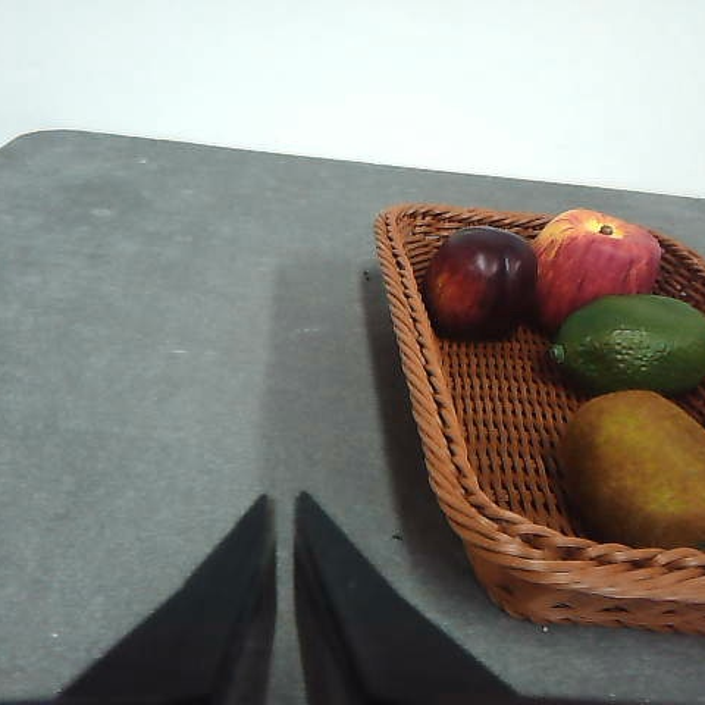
What is the true 3D distance from the red fruit at pixel (597,263) to the yellowish fruit at pixel (649,467)?
A) 8.8 cm
B) 15.1 cm
Answer:
B) 15.1 cm
How wide is the dark purple fruit at pixel (481,281) from the gripper's point of view?
A) 6.0 cm
B) 3.9 cm
C) 9.3 cm
Answer:
A) 6.0 cm
Does the yellowish fruit or the green fruit at pixel (635,342) sit farther from the camera?
A) the yellowish fruit
B) the green fruit
Answer:
B) the green fruit
Tell me how far into the scene the red fruit at pixel (597,263) sits, measured from the camera.
A) 35.9 cm
B) 17.1 cm
Answer:
A) 35.9 cm
